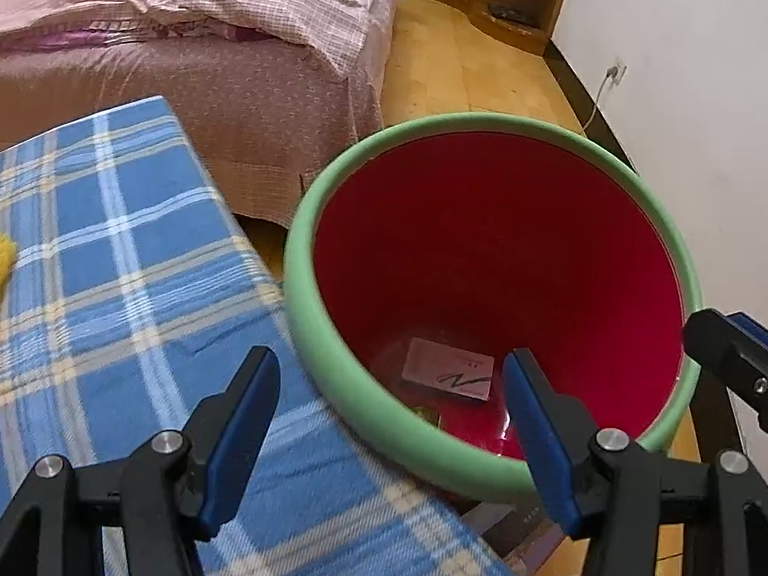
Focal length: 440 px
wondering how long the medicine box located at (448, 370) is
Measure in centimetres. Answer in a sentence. At full length, the medicine box located at (448, 370) measures close to 8.7cm.
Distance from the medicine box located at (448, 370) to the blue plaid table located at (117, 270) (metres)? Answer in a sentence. The estimated distance from the medicine box located at (448, 370) to the blue plaid table located at (117, 270) is 0.312m.
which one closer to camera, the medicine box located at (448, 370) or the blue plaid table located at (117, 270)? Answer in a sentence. Of the blue plaid table located at (117, 270) and the medicine box located at (448, 370), the one nearer the lens is the blue plaid table.
